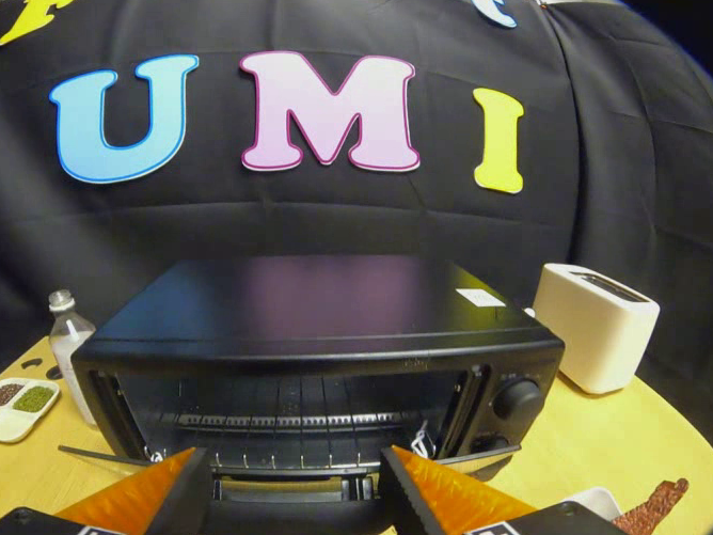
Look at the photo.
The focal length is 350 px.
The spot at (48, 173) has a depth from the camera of 51 centimetres.
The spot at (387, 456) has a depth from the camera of 12 centimetres.
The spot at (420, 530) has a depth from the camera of 7 centimetres.
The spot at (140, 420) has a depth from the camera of 18 centimetres.
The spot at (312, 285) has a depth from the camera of 28 centimetres.
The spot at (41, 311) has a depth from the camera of 56 centimetres.
